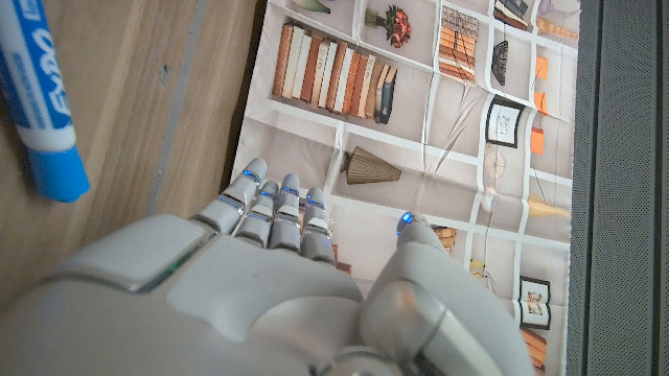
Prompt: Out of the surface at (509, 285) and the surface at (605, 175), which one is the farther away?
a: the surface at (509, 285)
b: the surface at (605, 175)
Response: b

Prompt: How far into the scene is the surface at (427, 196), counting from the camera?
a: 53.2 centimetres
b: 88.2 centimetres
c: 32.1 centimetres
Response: a

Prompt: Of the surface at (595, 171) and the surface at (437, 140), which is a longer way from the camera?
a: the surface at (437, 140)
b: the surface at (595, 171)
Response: b

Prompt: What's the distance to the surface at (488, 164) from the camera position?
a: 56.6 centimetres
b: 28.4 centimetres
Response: a

